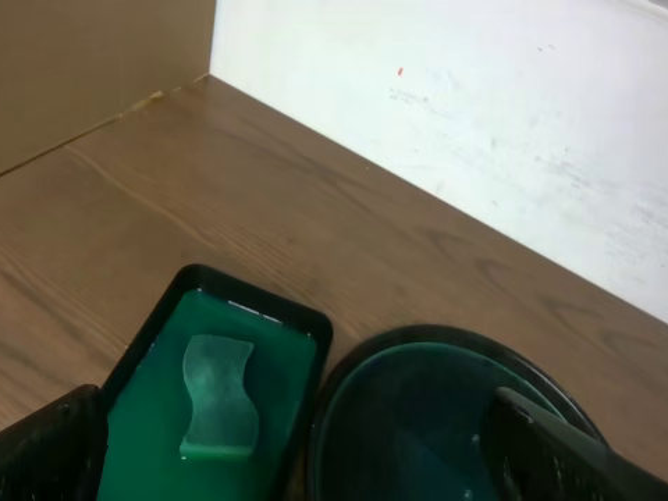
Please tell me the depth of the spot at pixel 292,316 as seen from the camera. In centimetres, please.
About 53.0cm.
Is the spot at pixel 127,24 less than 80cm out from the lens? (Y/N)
Y
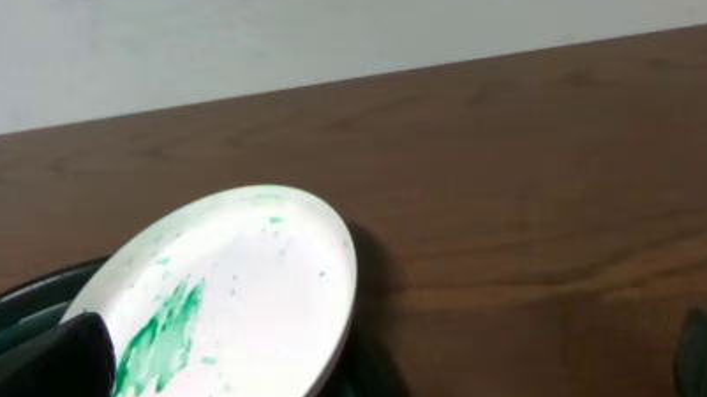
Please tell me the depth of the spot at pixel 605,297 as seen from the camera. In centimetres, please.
About 30.0cm.
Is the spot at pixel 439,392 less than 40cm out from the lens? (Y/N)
Y
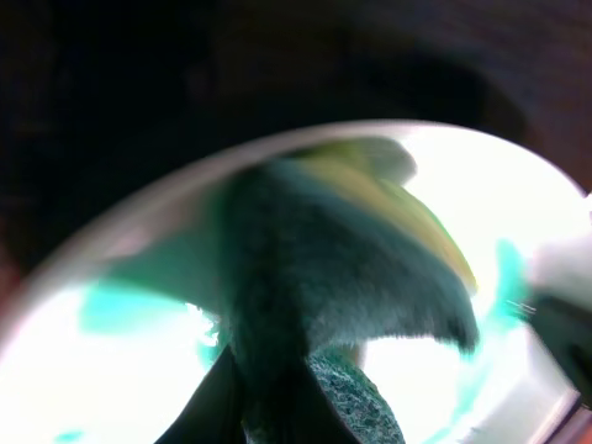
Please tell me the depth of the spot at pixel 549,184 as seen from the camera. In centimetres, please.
About 12.7cm.
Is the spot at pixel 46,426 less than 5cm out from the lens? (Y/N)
N
